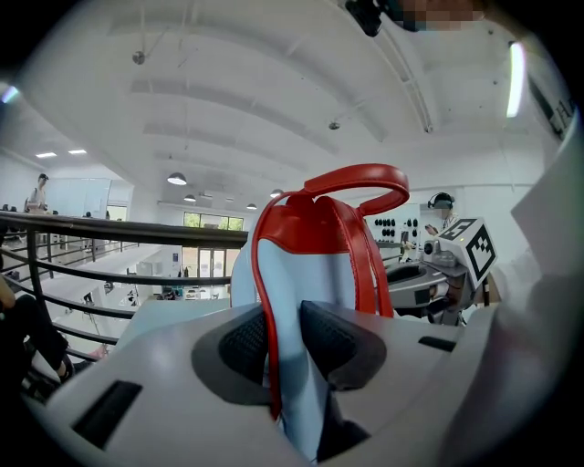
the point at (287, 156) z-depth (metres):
4.91
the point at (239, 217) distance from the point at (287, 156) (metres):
5.45
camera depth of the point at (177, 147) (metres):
3.63
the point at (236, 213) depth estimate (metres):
8.48
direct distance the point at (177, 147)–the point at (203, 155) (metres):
1.03
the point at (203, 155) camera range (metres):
4.42
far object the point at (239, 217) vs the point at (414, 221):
point at (239, 217)
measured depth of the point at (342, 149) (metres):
4.13
